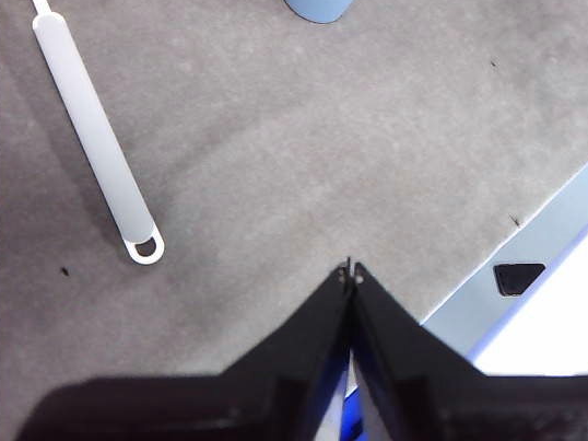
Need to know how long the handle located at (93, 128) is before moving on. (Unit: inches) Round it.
6
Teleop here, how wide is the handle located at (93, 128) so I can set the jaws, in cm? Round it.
2
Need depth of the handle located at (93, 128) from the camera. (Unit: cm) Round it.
29
